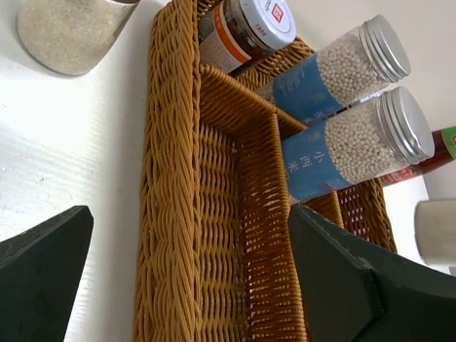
Is the separation between the wicker tray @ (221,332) and the tool tip below 25 cm? Write 1 for yes and 0 for no.
1

find the forward offset of the sauce bottle @ (455,141) from the fingertips along the tool axis
Use centimetres.
23.9

Is the sauce bottle @ (455,141) right of the gripper or left of it?
right

